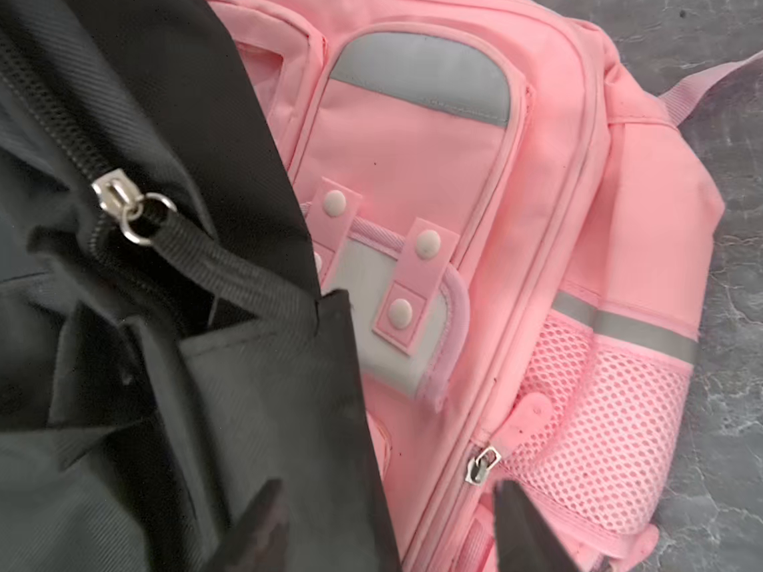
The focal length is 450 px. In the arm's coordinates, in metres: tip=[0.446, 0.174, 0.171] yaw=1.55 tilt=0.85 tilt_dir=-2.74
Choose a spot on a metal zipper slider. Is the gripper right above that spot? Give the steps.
Metal zipper slider: at (481, 461)
Where the gripper would land: (491, 455)
Offset right in the picture ~ -0.004 m
Offset up in the picture ~ -0.002 m
Picture right, in the arm's axes = (cos(yaw), sin(yaw)) = (cos(1.55), sin(1.55)) = (0.021, 1.000)
Picture up, in the arm's axes = (-sin(yaw), cos(yaw)) = (-1.000, 0.021)
Move = offset right * picture right + offset up * picture up = -0.004 * (0.021, 1.000) + (-0.002) * (-1.000, 0.021) = (0.002, -0.004) m
Goal = tip + move = (0.446, 0.174) + (0.002, -0.004) = (0.448, 0.170) m
Distance to move = sqrt(0.002**2 + (-0.004)**2) = 0.004 m
Lined up (within 0.02 m)? 0.004 < 0.02, so yes
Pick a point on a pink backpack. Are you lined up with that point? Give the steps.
Pink backpack: at (531, 209)
Where the gripper would land: (491, 455)
Offset right in the picture ~ 0.024 m
Offset up in the picture ~ 0.094 m
Picture right, in the arm's axes = (cos(yaw), sin(yaw)) = (cos(1.55), sin(1.55)) = (0.021, 1.000)
Picture up, in the arm's axes = (-sin(yaw), cos(yaw)) = (-1.000, 0.021)
Move = offset right * picture right + offset up * picture up = 0.024 * (0.021, 1.000) + 0.094 * (-1.000, 0.021) = (-0.093, 0.026) m
Goal = tip + move = (0.446, 0.174) + (-0.093, 0.026) = (0.353, 0.200) m
Distance to move = sqrt((-0.093)**2 + 0.026**2) = 0.097 m
Lined up (within 0.02 m)? 0.097 >= 0.02, so no
